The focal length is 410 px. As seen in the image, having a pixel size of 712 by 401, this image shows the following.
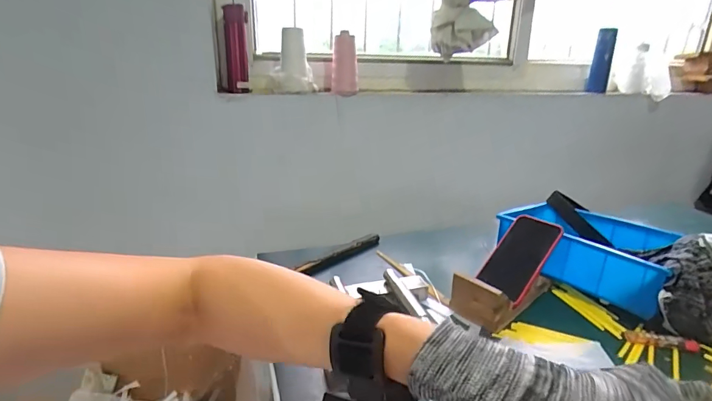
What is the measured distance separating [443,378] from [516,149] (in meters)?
1.50

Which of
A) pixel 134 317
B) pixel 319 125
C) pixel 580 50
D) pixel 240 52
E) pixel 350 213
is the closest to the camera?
pixel 134 317

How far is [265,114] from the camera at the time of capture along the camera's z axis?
130.9 centimetres

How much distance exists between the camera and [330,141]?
1.46m

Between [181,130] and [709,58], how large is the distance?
6.357 feet

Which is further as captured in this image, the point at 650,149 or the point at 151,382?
the point at 650,149

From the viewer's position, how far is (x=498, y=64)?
133.4cm

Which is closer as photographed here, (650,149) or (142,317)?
(142,317)

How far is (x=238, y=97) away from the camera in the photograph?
3.379ft

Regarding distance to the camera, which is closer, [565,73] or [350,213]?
[565,73]

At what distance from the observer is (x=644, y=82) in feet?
4.61

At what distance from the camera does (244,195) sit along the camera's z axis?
5.714 ft

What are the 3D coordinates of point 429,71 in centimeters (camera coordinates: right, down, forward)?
(22.9, -39.8, 126.1)

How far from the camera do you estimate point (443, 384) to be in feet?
0.68

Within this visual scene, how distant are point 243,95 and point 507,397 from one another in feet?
3.26

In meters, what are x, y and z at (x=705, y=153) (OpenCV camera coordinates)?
(1.352, -0.180, 1.578)

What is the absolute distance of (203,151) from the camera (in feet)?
4.90

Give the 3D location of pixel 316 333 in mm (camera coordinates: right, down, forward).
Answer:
(-26, 86, 265)

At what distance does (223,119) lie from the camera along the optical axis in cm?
135.6

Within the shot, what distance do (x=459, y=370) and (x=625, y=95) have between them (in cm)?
157.1

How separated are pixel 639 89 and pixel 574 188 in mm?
445

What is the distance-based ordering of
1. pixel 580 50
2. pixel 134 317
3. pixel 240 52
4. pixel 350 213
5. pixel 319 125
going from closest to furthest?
pixel 134 317, pixel 240 52, pixel 319 125, pixel 580 50, pixel 350 213

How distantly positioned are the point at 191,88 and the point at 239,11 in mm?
381
